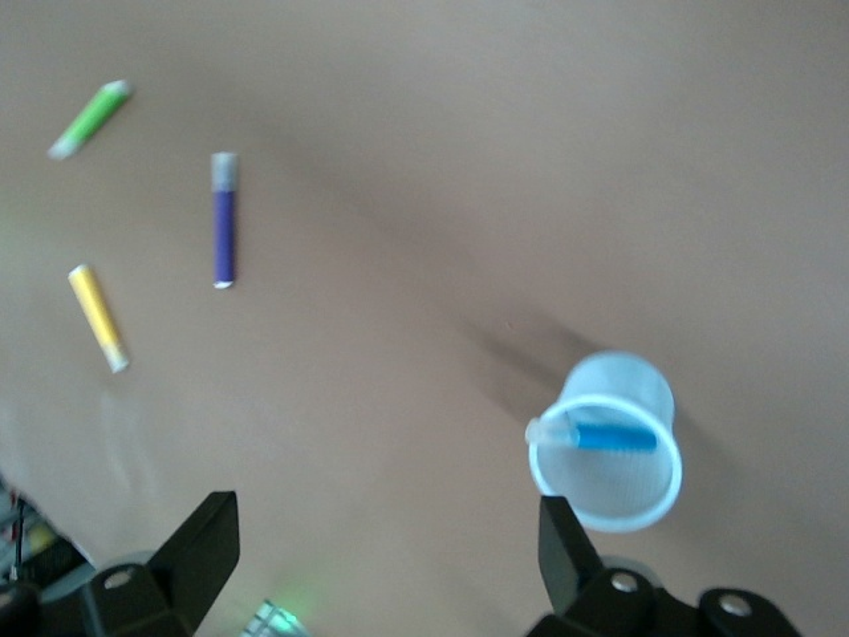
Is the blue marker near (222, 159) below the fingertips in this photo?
No
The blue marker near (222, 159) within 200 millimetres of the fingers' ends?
No
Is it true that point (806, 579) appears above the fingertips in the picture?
No
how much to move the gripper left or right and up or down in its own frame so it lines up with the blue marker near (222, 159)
180 millimetres to the left / 173 millimetres up
